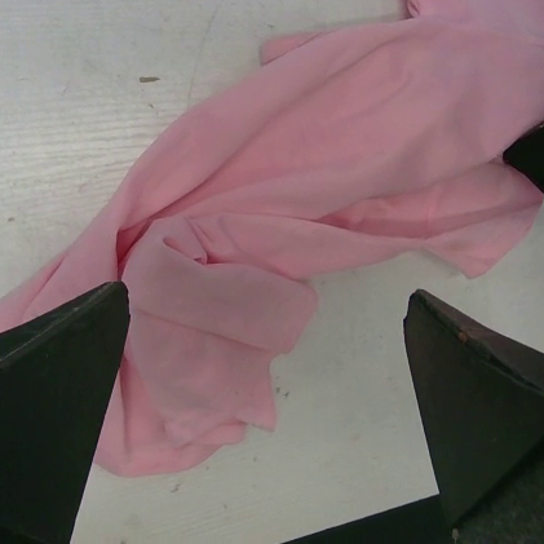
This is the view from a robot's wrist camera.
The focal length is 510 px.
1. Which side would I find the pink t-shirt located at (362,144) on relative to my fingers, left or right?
Right.
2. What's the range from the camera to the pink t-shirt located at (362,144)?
Roughly 33.5cm.
